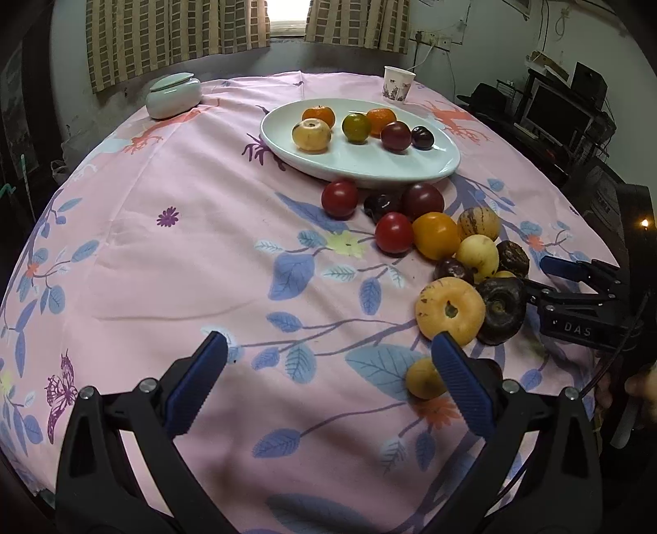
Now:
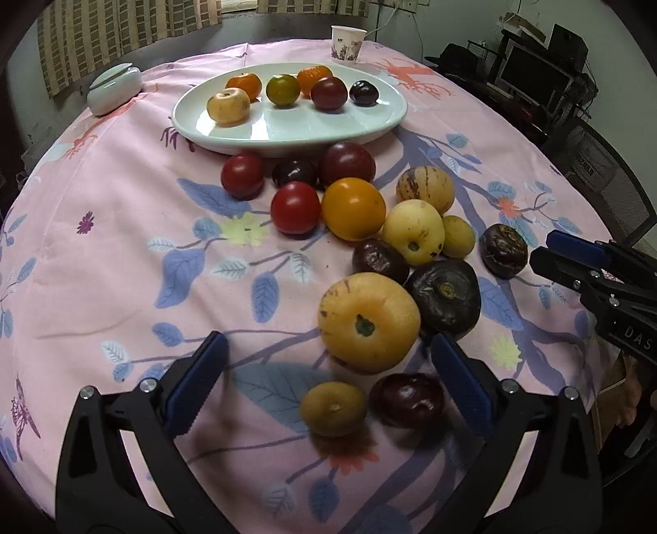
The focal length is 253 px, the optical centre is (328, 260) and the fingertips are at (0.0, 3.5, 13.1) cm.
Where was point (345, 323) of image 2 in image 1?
[439, 307]
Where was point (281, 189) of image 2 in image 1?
[382, 217]
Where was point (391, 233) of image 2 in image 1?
[461, 258]
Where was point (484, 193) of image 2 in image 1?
[517, 230]
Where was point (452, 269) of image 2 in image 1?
[505, 286]
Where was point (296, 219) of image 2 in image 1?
[397, 241]
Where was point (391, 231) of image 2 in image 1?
[462, 254]
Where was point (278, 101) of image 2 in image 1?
[353, 137]
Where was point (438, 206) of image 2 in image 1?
[490, 239]
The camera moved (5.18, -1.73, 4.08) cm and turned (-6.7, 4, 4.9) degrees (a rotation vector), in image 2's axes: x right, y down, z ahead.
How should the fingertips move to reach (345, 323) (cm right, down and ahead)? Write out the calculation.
Match in image 1: (439, 307)
Lens distortion: too large to triangulate
Depth by eye ≈ 10.1 cm
Right of the camera = (x - centre x) × depth / focal length = (345 - 328) × 10.1 / 253 = 0.7 cm
Down from the camera = (y - centre y) × depth / focal length = (323 - 260) × 10.1 / 253 = 2.5 cm
Offset = (right, down, depth) - fingertips = (0.7, 2.5, 10.1) - (0.0, 3.5, 13.1) = (0.7, -1.0, -3.0) cm
Between the fingers? maybe
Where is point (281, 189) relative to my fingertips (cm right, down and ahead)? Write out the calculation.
Match in image 1: (382, 217)
Lens distortion: small
Corrected for the turn = (382, 217) rotated by (6.7, -4, -4.9) degrees = (360, 183)
Parallax in x = 360 - 281 = 79 px
Pixels from centre = 360 - 328 = 32 px
Depth = (focal length × move right - pixels from centre × move ahead) / parallax = (253 × 5.18 - 32 × 4.08) / 79 = (1310.54 - 130.56) / 79 = 1179.98 / 79 = 14.9 cm
Right of the camera ≈ -2.9 cm
Down from the camera ≈ -4.3 cm
Offset = (right, down, depth) - fingertips = (-2.9, -4.3, 14.9) - (0.0, 3.5, 13.1) = (-2.9, -7.8, 1.8) cm
Between the fingers? no
